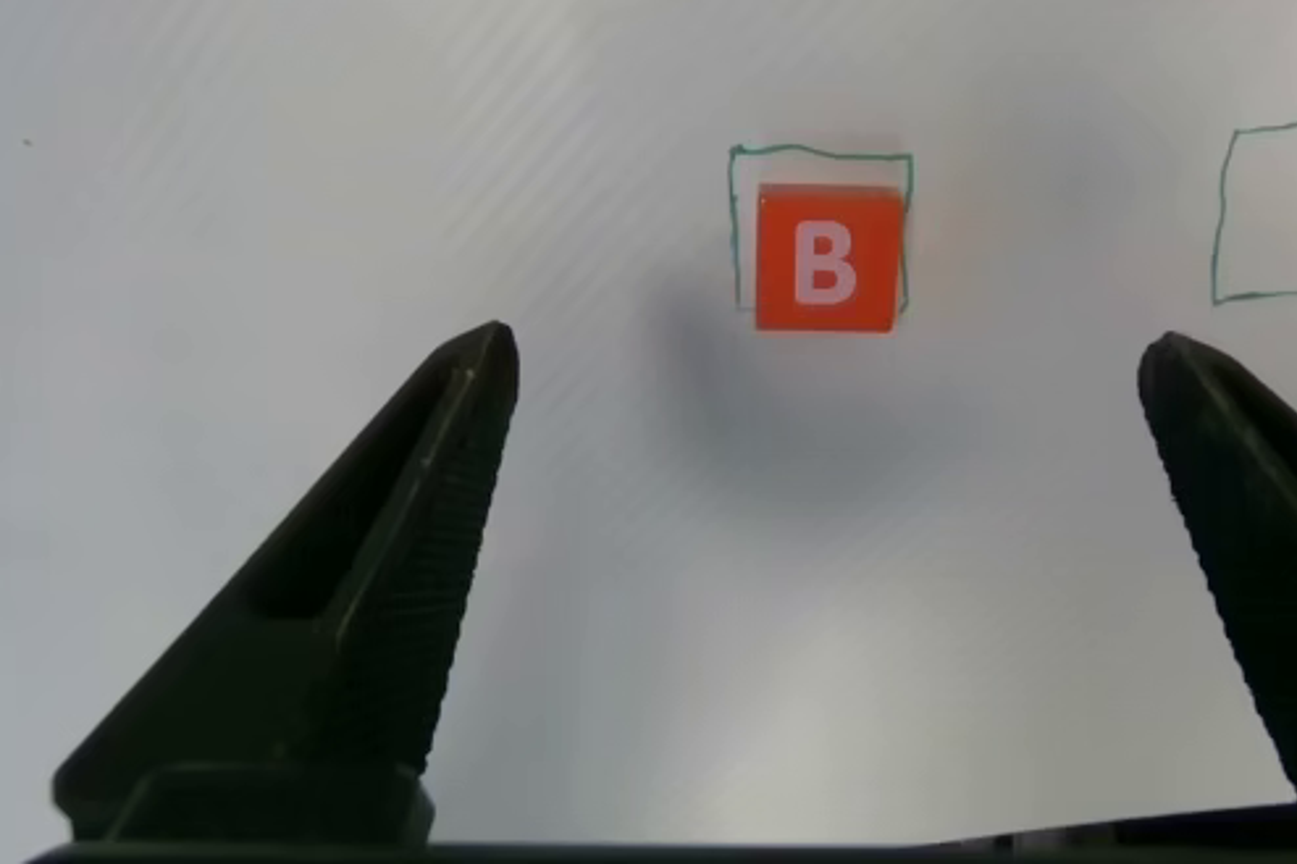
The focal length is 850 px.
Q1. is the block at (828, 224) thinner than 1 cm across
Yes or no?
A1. no

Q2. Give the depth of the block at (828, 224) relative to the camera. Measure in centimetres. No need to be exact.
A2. 18

